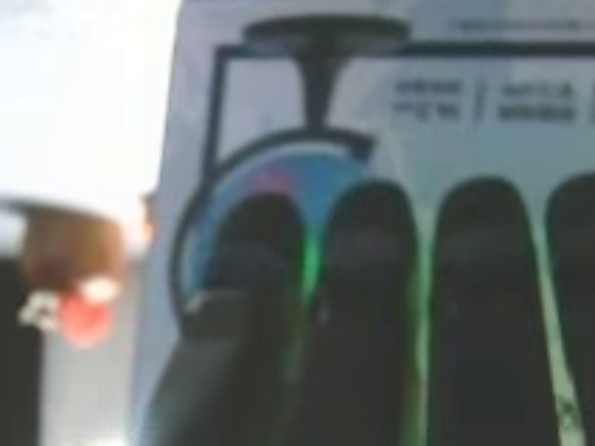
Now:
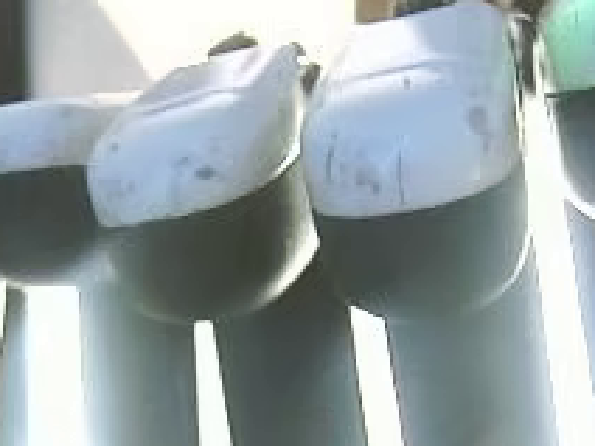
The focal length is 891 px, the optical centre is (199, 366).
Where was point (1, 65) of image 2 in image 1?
[17, 399]
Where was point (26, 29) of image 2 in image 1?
[39, 370]
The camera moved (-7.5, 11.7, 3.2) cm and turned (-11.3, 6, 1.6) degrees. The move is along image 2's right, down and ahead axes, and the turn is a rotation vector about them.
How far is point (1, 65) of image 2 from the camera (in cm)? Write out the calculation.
In image 1: (17, 399)
Lens distortion: small
Corrected for the turn = (17, 399) rotated by (11.3, -6, -1.6) degrees = (-87, 227)
Parallax in y = 227 - 65 = 162 px
Pixels from centre = 227 - 366 = -139 px
Depth = (focal length * move down - pixels from centre * move ahead) / parallax = (891 * 11.7 - (-139) * 3.2) / 162 = (10424.7 - (-444.8)) / 162 = 10869.5 / 162 = 67.1 cm
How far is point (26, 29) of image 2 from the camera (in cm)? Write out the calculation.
In image 1: (39, 370)
Lens distortion: small
Corrected for the turn = (39, 370) rotated by (11.3, -6, -1.6) degrees = (-66, 196)
Parallax in y = 196 - 29 = 167 px
Pixels from centre = 196 - 366 = -170 px
Depth = (focal length * move down - pixels from centre * move ahead) / parallax = (891 * 11.7 - (-170) * 3.2) / 167 = (10424.7 - (-544)) / 167 = 10968.7 / 167 = 65.7 cm
